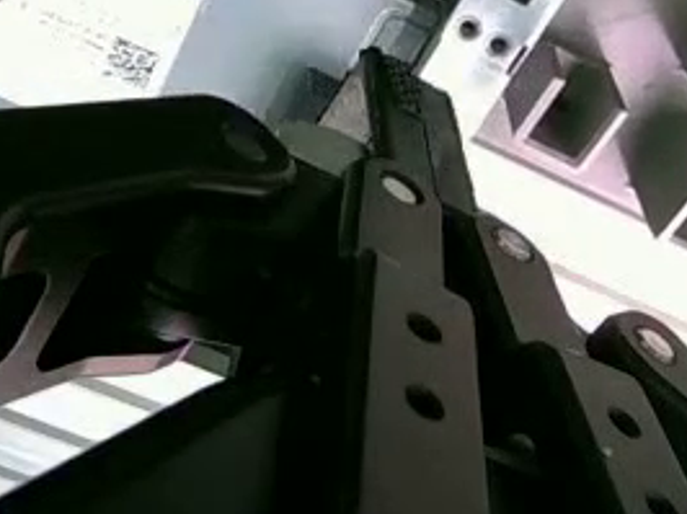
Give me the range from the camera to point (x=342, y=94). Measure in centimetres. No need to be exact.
16 centimetres
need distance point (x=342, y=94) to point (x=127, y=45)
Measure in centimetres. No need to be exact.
7 centimetres
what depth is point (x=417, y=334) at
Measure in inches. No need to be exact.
4 inches
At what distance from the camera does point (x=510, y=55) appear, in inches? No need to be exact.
8 inches
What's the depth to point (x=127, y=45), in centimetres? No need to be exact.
22 centimetres
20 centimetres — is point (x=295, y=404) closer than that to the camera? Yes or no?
yes
